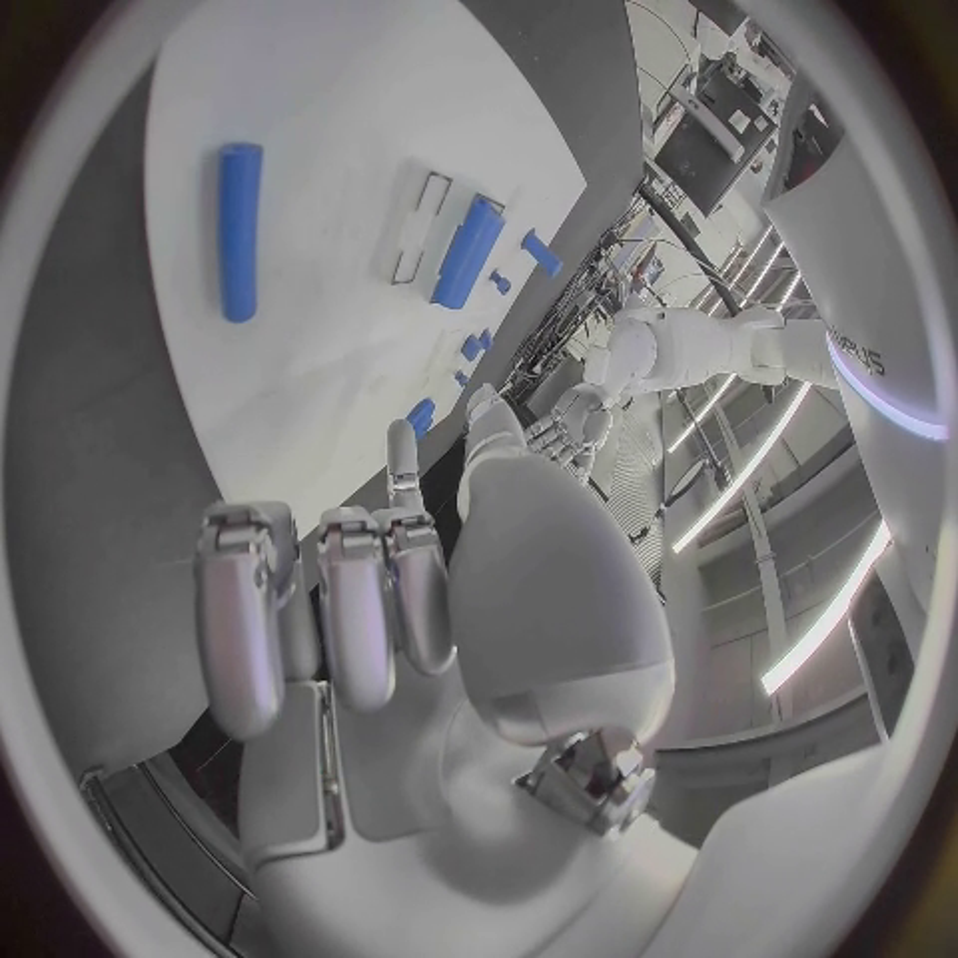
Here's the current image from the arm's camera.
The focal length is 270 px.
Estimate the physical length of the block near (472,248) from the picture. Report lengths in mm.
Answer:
64
